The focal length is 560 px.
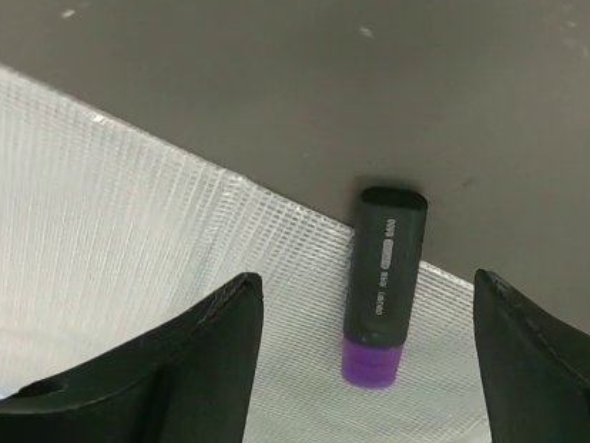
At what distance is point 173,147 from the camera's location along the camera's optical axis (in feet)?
0.676

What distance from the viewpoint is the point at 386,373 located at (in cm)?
24.2

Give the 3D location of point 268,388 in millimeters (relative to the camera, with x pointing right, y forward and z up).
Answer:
(-13, 299, -88)

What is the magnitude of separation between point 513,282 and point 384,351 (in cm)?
6.0

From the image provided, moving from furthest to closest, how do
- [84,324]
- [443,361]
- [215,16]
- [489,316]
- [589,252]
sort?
[84,324], [443,361], [589,252], [215,16], [489,316]

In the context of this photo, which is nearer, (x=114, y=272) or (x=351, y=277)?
(x=351, y=277)

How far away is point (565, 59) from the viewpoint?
15.4 centimetres

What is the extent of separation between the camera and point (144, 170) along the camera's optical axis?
21.6 centimetres

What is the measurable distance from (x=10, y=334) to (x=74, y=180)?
5.08 inches

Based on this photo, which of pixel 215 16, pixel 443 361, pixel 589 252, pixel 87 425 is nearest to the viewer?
pixel 87 425

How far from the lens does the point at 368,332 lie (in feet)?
0.735

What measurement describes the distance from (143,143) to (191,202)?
0.096 ft

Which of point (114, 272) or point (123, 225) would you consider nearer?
point (123, 225)

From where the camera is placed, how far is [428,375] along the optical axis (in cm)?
26.6

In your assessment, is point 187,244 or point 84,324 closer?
point 187,244

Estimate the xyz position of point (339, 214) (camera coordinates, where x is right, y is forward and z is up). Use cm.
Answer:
(1.7, 21.1, 0.3)

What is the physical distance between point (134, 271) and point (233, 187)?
7.4cm

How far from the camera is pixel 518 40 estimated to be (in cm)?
15.4

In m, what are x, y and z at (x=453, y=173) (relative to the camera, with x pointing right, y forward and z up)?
(0.055, 0.188, 0.017)

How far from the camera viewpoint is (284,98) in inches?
7.22

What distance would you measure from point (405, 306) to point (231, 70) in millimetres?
109

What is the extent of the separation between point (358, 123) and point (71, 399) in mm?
132

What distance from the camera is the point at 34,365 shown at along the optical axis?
12.91 inches
